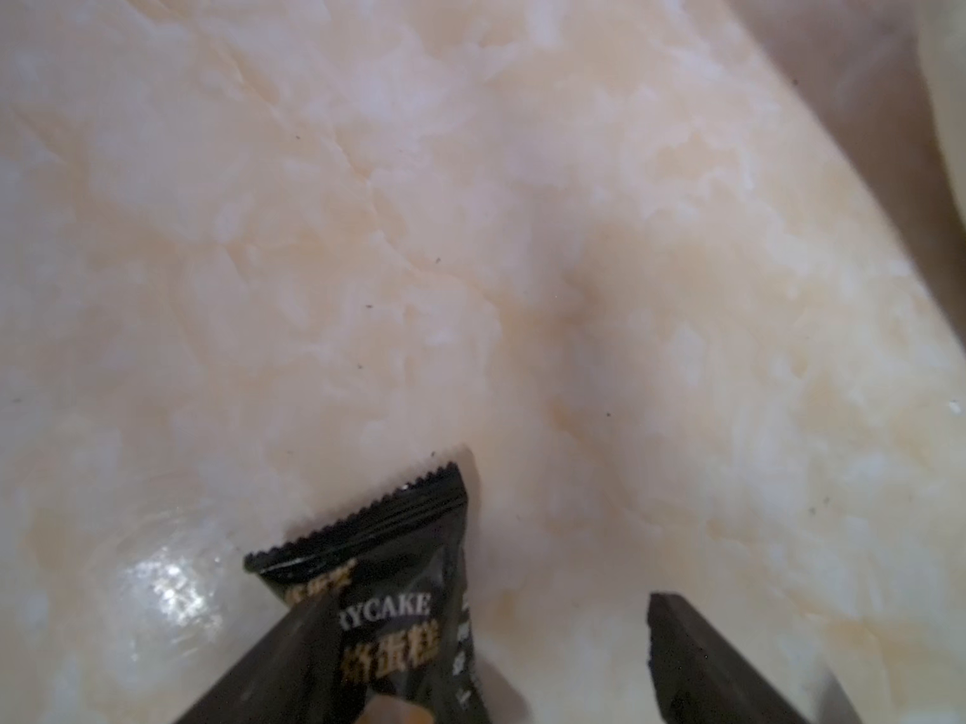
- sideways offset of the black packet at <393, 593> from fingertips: Left by 0.022 m
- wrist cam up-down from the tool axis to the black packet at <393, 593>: Up by 0.001 m
